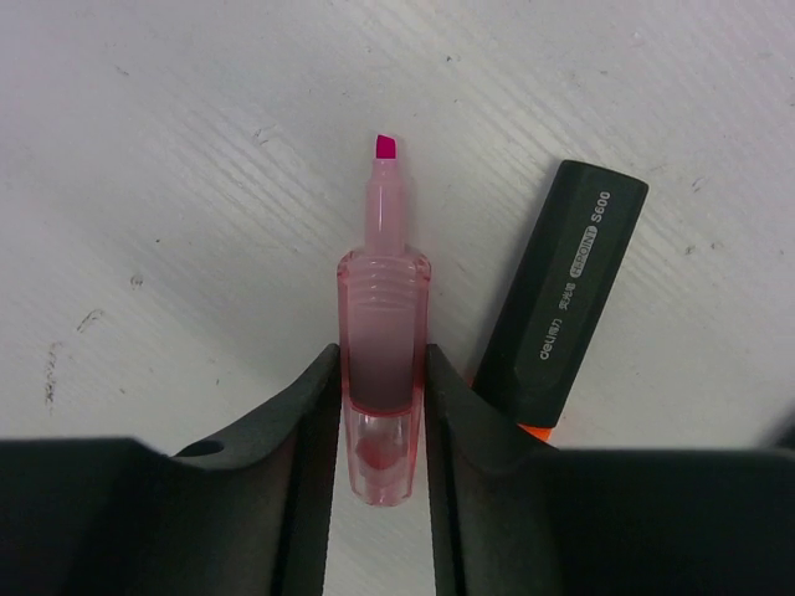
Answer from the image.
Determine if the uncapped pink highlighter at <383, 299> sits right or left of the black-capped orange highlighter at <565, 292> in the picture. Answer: Left.
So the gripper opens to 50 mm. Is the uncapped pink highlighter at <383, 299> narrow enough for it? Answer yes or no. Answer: Yes.
